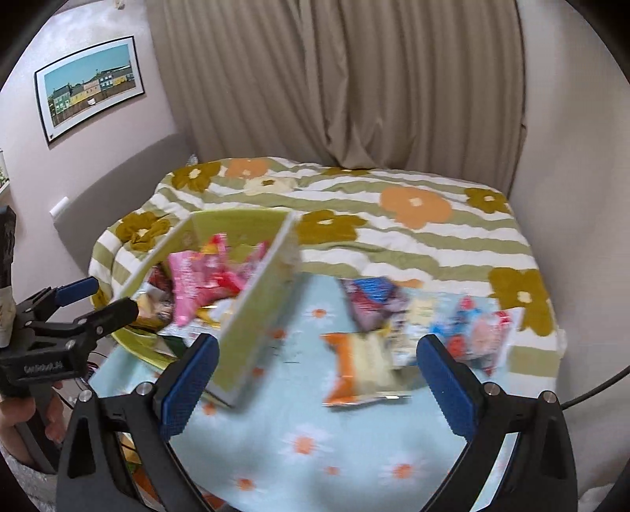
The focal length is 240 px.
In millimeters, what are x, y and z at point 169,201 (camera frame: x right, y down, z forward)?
(-751, -347, 1042)

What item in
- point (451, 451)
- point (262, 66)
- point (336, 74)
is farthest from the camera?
point (262, 66)

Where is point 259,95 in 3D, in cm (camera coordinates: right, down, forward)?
(-33.4, -102.9, 113.4)

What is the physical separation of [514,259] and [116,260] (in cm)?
157.4

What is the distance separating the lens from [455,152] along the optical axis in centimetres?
106.6

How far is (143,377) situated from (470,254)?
94.1cm

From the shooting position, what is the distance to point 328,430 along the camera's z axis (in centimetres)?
26.7

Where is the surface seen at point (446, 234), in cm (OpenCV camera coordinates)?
(46.5, -12.5, 77.0)

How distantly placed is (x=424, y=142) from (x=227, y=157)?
4.155 ft

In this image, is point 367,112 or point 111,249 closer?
point 111,249

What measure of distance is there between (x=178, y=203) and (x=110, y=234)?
0.393 m

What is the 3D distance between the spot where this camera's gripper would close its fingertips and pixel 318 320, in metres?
0.270

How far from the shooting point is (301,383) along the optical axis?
12.64 inches

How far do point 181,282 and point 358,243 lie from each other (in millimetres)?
572

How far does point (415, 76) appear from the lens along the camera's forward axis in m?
0.845

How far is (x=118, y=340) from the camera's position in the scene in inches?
10.05

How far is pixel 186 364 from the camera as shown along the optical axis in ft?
0.268

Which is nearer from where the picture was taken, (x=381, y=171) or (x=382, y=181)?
(x=382, y=181)

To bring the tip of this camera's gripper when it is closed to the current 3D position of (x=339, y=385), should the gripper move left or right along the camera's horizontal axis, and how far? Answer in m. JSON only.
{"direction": "right", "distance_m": 0.027}

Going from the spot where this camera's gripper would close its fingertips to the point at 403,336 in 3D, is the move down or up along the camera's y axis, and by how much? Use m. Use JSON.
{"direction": "down", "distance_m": 0.037}

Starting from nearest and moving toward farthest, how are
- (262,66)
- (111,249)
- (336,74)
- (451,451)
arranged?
(451,451), (111,249), (336,74), (262,66)

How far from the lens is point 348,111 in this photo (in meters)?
0.986

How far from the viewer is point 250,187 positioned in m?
1.128

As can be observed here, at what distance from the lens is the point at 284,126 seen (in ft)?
4.163

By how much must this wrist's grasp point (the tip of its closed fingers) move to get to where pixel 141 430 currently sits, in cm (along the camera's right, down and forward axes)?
(-5.3, 1.1, -8.4)

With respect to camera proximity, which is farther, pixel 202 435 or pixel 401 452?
pixel 202 435

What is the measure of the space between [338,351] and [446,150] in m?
1.300
